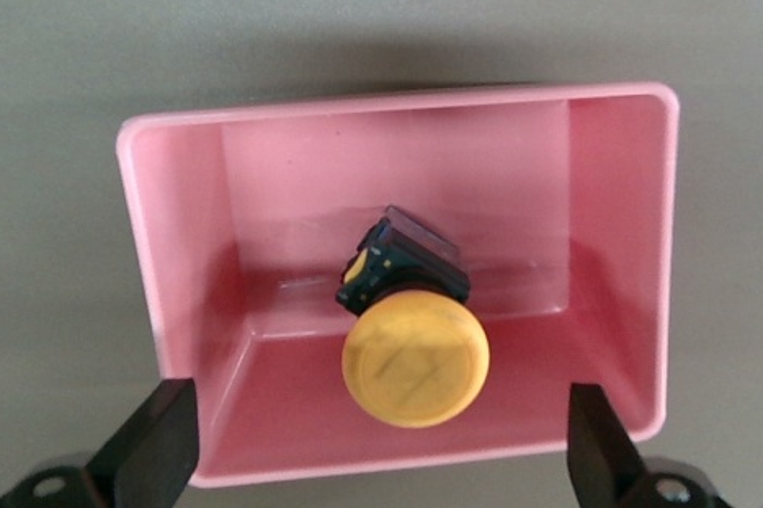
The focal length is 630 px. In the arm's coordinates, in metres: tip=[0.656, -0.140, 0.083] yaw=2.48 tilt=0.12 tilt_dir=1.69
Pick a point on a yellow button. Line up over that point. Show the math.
Yellow button: at (414, 365)
Where the gripper would land: (388, 396)
Gap right in the image ≈ 0.007 m
Gap up in the image ≈ 0.009 m
Image right, in the arm's axes = (cos(yaw), sin(yaw)) = (cos(2.48), sin(2.48)) = (-0.789, 0.614)
Image up, in the arm's axes = (-sin(yaw), cos(yaw)) = (-0.614, -0.789)
Move = gap right × image right + gap up × image up = 0.007 × (-0.789, 0.614) + 0.009 × (-0.614, -0.789) = (-0.011, -0.003) m
Goal = tip + move = (0.656, -0.140) + (-0.011, -0.003) = (0.645, -0.143) m
Length of the move = √((-0.011)² + (-0.003)²) = 0.011 m
Lined up to begin with (within 0.02 m)? 0.011 < 0.02, so yes
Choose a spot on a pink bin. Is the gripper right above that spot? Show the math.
Pink bin: at (623, 232)
Where the gripper would land: (388, 396)
Gap right in the image ≈ 0.076 m
Gap up in the image ≈ 0.030 m
Image right, in the arm's axes = (cos(yaw), sin(yaw)) = (cos(2.48), sin(2.48)) = (-0.789, 0.614)
Image up, in the arm's axes = (-sin(yaw), cos(yaw)) = (-0.614, -0.789)
Move = gap right × image right + gap up × image up = 0.076 × (-0.789, 0.614) + 0.030 × (-0.614, -0.789) = (-0.078, 0.023) m
Goal = tip + move = (0.656, -0.140) + (-0.078, 0.023) = (0.578, -0.117) m
Length of the move = √((-0.078)² + 0.023²) = 0.081 m
Lined up (within 0.02 m)? 0.081 ≥ 0.02, so no
